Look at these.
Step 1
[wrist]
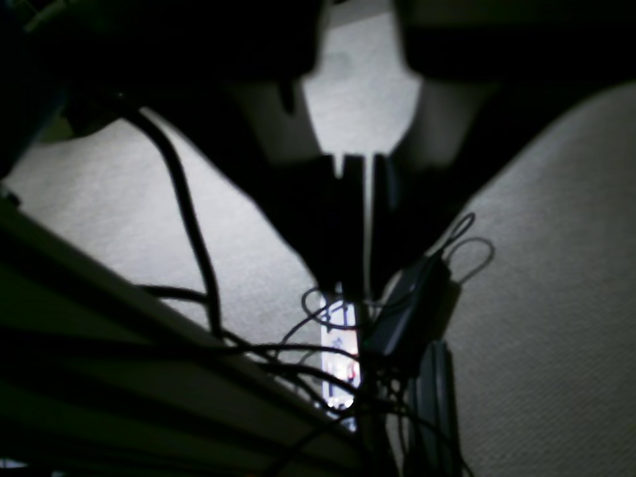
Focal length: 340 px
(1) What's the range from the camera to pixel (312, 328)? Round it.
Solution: 65 centimeters
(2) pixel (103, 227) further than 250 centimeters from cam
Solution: no
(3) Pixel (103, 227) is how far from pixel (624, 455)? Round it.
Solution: 123 centimeters
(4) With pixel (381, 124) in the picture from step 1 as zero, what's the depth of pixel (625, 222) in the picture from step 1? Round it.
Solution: -49 centimeters
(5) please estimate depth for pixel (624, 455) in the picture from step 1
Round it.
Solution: 40 centimeters
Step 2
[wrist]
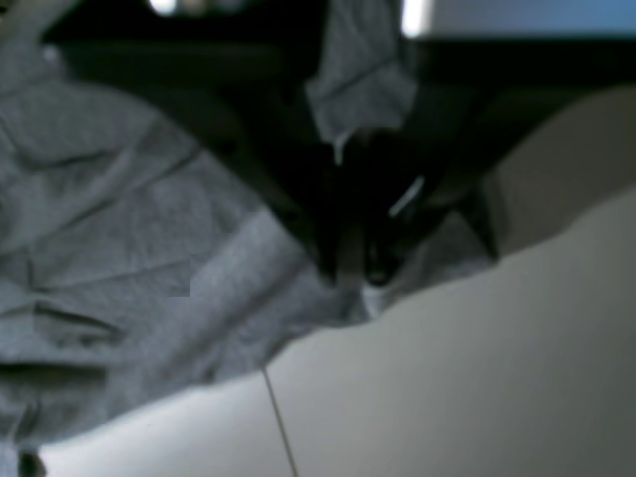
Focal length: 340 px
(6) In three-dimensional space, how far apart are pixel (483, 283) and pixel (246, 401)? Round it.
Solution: 17 centimeters
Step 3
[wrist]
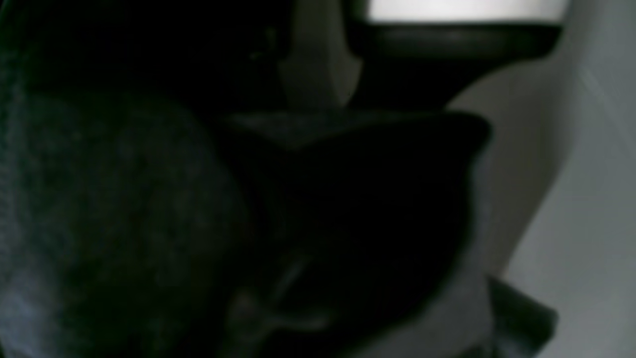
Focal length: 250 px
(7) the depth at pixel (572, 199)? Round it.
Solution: 12 centimeters
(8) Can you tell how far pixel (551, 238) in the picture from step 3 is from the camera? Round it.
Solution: 13 centimeters
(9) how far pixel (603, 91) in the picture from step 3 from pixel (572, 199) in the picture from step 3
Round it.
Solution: 5 centimeters
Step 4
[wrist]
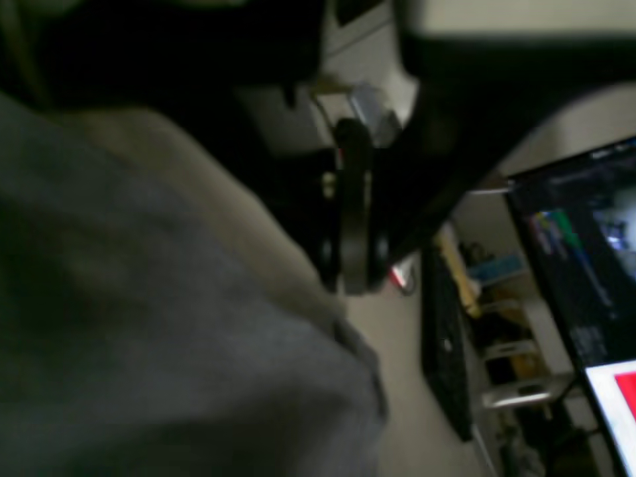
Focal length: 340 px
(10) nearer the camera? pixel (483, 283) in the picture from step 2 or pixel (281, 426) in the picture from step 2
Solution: pixel (483, 283) in the picture from step 2
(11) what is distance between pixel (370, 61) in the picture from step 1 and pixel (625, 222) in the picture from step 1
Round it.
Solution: 108 centimeters
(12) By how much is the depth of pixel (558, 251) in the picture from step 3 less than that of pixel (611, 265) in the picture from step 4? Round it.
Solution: 43 centimeters
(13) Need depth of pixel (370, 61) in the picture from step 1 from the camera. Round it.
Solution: 135 centimeters
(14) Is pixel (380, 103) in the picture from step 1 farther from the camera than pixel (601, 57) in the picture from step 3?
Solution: yes
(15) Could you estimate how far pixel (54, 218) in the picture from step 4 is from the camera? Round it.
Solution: 13 centimeters
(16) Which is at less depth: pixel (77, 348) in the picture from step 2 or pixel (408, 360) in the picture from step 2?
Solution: pixel (408, 360) in the picture from step 2
